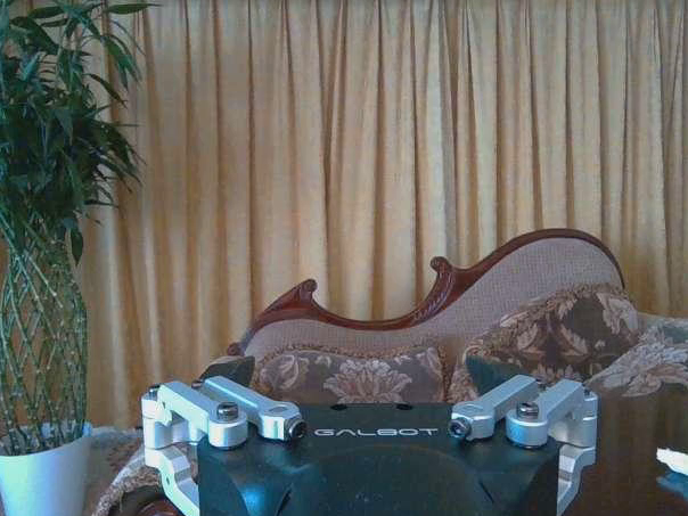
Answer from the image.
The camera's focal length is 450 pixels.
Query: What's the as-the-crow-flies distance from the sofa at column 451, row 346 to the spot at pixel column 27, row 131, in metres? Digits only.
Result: 1.738
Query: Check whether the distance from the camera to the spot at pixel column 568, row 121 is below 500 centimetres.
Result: Yes
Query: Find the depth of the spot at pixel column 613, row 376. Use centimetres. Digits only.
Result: 145.1
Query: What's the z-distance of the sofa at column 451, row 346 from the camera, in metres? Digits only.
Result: 1.774
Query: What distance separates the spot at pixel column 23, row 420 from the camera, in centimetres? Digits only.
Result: 176.2
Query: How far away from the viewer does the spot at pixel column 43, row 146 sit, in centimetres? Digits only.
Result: 157.8
